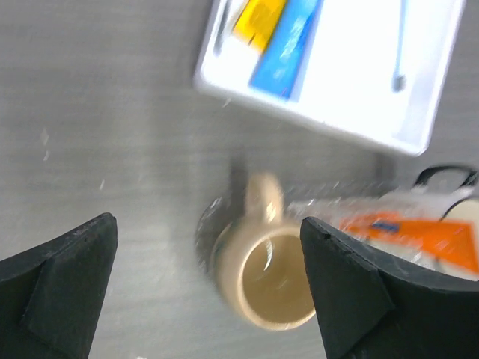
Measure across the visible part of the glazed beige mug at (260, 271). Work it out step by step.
Real size ≈ 12.2 cm
Endpoints: (246, 191), (270, 329)
Apparent size = sqrt((270 - 246)^2 + (329 - 191)^2) = 140 px
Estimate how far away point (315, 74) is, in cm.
36.1
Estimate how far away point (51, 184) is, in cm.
30.0
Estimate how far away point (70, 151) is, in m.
0.30
